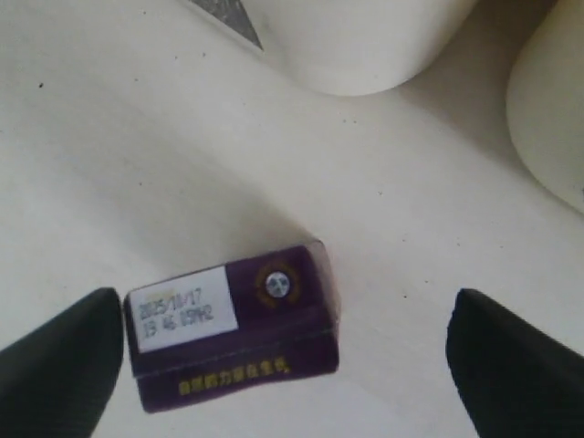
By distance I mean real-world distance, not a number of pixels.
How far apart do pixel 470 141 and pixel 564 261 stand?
2.33 inches

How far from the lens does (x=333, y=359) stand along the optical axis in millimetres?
106

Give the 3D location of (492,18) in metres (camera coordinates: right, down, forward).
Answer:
(0.086, -0.077, 0.193)

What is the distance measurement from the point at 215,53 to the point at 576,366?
182 mm

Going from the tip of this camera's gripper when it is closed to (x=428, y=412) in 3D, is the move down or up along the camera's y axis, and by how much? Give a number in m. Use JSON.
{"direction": "down", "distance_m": 0.053}

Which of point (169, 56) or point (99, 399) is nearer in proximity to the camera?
point (99, 399)

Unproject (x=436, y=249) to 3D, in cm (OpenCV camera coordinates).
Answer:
(6.0, 2.1, 18.6)

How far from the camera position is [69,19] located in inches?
8.73

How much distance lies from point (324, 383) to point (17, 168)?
17.3 centimetres

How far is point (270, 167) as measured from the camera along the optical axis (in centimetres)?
20.0

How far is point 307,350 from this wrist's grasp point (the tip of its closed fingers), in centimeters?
1.6

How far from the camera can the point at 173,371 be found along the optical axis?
0.109 metres

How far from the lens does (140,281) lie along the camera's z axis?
20.2 centimetres

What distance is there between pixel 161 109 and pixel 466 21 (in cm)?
14.0

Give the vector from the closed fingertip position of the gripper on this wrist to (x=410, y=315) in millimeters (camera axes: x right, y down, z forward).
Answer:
(49, 16, 64)

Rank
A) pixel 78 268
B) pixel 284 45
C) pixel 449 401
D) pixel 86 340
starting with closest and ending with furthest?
pixel 86 340, pixel 284 45, pixel 449 401, pixel 78 268

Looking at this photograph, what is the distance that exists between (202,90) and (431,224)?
118 millimetres

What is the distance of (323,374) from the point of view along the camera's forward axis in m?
0.106

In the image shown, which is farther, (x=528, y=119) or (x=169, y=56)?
(x=169, y=56)

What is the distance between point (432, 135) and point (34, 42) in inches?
7.68

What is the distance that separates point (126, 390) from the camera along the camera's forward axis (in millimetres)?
199

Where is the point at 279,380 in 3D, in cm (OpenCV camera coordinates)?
(-0.3, 4.3, 10.6)

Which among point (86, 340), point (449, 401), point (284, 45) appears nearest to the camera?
point (86, 340)

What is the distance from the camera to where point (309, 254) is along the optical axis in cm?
11.1

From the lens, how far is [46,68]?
22.0 centimetres

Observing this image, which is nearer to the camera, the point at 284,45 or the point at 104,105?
the point at 284,45

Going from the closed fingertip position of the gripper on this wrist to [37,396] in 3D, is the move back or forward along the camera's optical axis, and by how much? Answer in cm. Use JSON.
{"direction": "back", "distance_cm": 3.8}
